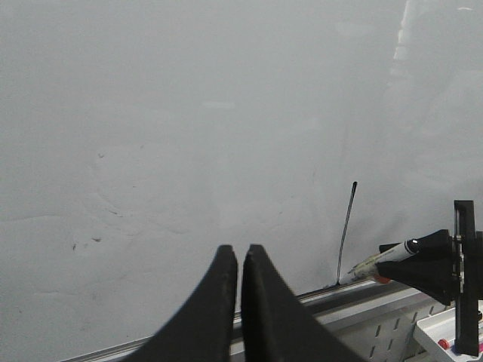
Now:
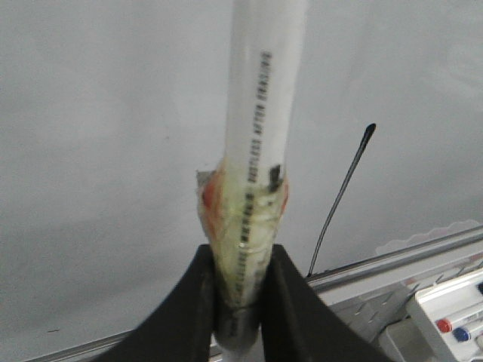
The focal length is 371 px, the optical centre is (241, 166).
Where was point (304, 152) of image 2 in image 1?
[324, 197]
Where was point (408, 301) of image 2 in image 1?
[413, 330]
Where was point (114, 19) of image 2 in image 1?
[255, 142]
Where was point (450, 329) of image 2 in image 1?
[448, 346]
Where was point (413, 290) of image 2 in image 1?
[414, 320]
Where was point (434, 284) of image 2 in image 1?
[429, 315]
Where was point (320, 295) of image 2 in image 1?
[346, 312]
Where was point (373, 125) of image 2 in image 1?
[355, 182]
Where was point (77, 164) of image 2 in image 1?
[233, 201]
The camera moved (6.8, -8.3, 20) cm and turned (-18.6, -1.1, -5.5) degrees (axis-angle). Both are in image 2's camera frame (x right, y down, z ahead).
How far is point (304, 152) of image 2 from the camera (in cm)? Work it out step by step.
Match in image 1: (324, 197)
Lens distortion: small
Without the rotation = (324, 197) rotated by (18.6, 1.1, 5.5) degrees = (336, 83)
Parallax in y = 83 - 152 = -69 px
Pixels from centre = 83 - 166 = -83 px
Depth = (focal length * move down - pixels from centre * move ahead) / parallax = (371 * (-8.3) - (-83) * 20) / (-69) = (-3079.3 - (-1660)) / (-69) = -1419.3 / (-69) = 20.6 cm
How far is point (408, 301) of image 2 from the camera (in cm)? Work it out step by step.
Match in image 1: (413, 330)
Lens distortion: small
Without the rotation = (413, 330) rotated by (18.6, 1.1, 5.5) degrees = (396, 215)
Parallax in y = 215 - 301 = -86 px
Pixels from centre = 215 - 166 = 49 px
Depth = (focal length * move down - pixels from centre * move ahead) / parallax = (371 * (-8.3) - 49 * 20) / (-86) = (-3079.3 - 980) / (-86) = -4059.3 / (-86) = 47.2 cm
